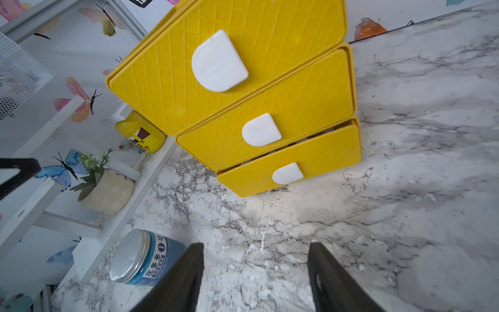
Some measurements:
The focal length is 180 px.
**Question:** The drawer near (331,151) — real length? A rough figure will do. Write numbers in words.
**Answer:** seven inches

